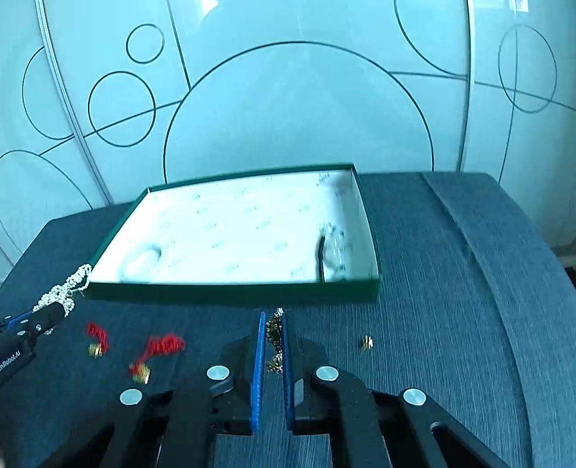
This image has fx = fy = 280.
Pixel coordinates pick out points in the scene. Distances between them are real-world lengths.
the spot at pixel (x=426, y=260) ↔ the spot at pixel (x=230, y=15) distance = 16 in
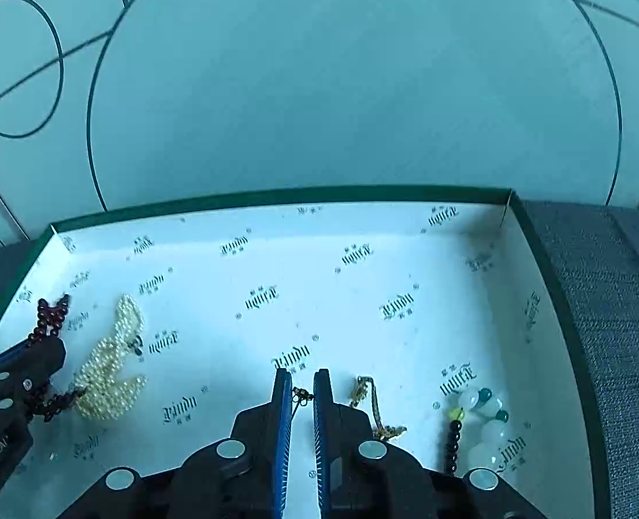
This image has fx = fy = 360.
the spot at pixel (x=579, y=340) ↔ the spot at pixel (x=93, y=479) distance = 9 in
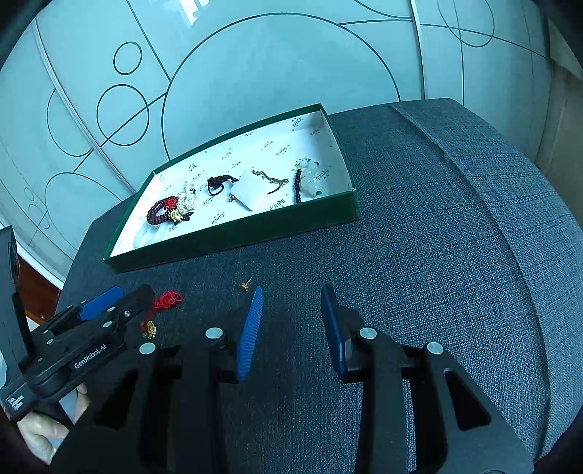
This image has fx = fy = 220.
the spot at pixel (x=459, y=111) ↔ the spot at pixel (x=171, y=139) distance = 22 in
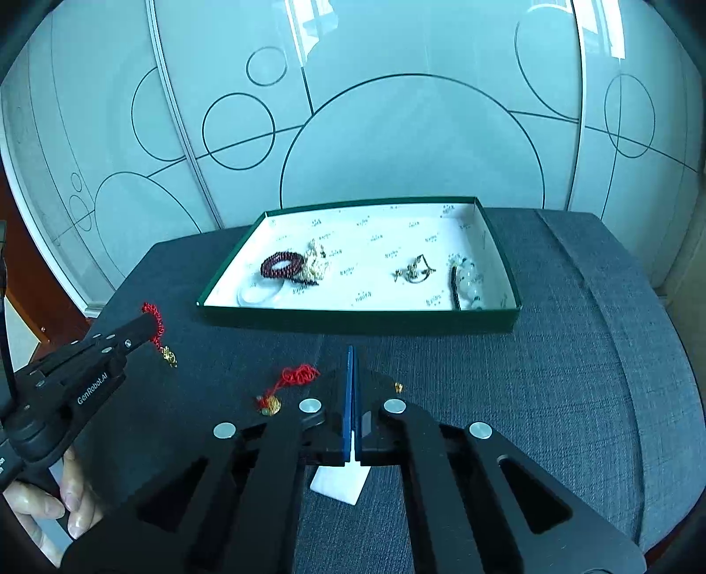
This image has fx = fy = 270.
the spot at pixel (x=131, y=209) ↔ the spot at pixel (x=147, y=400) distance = 22 in
